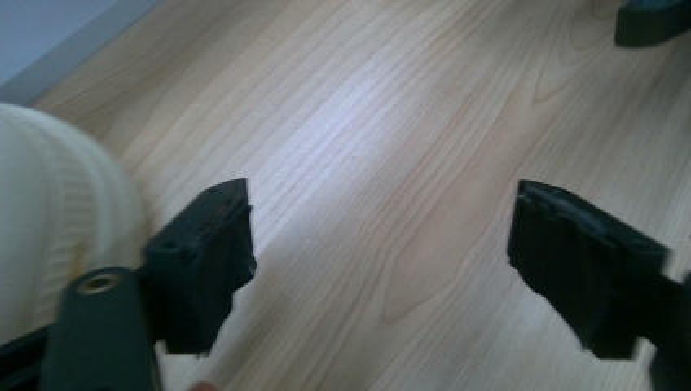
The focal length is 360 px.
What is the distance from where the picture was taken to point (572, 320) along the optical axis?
0.075 meters

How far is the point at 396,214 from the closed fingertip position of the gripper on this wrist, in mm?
33

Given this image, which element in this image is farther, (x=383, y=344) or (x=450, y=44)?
(x=450, y=44)

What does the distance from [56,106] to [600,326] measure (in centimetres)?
18.7

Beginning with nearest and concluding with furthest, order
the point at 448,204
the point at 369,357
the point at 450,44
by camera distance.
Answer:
1. the point at 369,357
2. the point at 448,204
3. the point at 450,44

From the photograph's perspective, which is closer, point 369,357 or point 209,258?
point 209,258

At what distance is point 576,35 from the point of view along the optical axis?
0.621ft

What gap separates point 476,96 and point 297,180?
94mm

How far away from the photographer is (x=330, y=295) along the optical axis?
129 mm

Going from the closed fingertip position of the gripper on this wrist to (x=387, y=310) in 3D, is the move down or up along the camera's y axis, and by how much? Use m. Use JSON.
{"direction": "down", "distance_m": 0.040}

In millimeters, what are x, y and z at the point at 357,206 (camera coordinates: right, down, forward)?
(5, 4, 141)

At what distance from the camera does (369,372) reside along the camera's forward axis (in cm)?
12.3

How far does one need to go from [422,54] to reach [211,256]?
0.472ft

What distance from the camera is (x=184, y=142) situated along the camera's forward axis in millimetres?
140

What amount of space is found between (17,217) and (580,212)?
0.121 metres

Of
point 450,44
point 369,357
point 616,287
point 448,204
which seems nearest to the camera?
point 616,287

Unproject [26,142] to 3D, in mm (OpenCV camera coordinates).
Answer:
(-75, -12, 82)

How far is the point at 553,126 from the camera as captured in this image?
168mm

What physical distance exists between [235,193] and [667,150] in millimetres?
205

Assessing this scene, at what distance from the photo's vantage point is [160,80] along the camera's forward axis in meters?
0.147

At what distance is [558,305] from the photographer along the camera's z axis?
8.0 centimetres

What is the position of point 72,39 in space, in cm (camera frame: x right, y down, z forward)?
(-10.8, -6.1, 13.8)

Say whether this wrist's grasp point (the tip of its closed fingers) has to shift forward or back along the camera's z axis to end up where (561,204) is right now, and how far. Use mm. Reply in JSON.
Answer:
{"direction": "back", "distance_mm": 34}

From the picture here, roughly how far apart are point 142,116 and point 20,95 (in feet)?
0.141

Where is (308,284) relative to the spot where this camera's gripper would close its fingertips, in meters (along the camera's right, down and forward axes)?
(-0.023, 0.030, 0.018)

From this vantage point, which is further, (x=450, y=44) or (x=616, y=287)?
(x=450, y=44)

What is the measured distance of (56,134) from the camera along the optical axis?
3.74 inches
